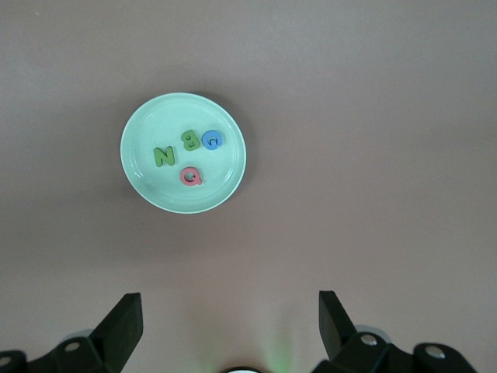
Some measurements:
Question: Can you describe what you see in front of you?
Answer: I see a mint green plate holding a few colourful letter pieces on a plain greyish surface, with my black gripper fingers at the bottom edge.

Question: How far should the end effector advance along its axis to be level with the green plate near (151,125) (centimetres)? Number only.
Answer: 33.3

Question: Estimate the sideways and vertical offset of the green plate near (151,125) from the gripper's line of sight. Give it in centimetres. Number only. Count right and down as positive.
Answer: -14.4, -12.2

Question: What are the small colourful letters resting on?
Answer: A mint green plate

